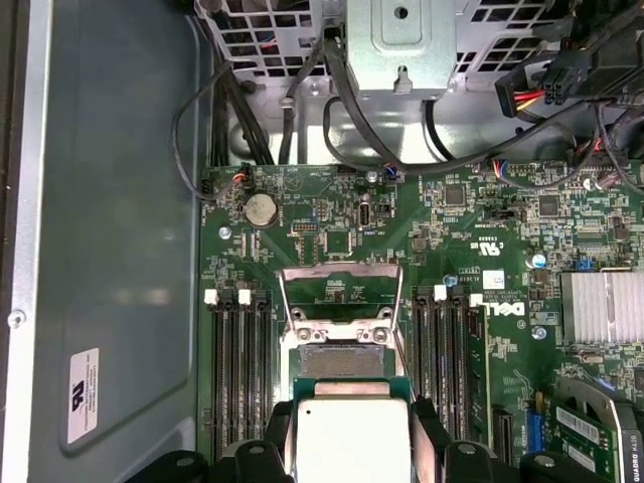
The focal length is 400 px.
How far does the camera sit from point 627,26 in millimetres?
176

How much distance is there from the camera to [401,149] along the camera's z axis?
27.0cm

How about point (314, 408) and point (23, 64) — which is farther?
point (314, 408)

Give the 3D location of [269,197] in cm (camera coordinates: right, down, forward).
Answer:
(-3.2, -3.1, 25.2)

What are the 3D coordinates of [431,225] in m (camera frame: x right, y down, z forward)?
(0.070, -0.014, 0.251)

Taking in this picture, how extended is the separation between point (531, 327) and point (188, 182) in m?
0.223

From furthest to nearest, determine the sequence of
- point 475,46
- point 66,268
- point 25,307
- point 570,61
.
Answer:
point 475,46
point 570,61
point 66,268
point 25,307

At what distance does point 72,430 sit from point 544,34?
0.252m

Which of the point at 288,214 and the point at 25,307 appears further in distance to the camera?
the point at 288,214

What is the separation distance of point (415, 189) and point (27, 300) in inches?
8.21

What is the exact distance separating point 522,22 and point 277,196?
0.169 metres

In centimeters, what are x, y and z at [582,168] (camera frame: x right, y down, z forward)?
(16.2, -4.9, 24.5)

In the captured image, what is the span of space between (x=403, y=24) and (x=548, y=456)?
17.2 cm

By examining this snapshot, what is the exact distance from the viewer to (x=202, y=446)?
9.66 inches

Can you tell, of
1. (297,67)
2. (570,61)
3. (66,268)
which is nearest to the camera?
(66,268)

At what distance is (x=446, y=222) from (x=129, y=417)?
20.1cm

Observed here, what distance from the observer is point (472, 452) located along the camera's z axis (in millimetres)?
102

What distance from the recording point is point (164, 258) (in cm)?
21.3

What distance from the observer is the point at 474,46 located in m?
0.234

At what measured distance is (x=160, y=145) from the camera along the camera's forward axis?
0.208 meters

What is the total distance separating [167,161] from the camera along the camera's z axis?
0.216 metres

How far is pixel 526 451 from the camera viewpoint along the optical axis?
0.237 m

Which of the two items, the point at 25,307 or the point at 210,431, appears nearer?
the point at 25,307
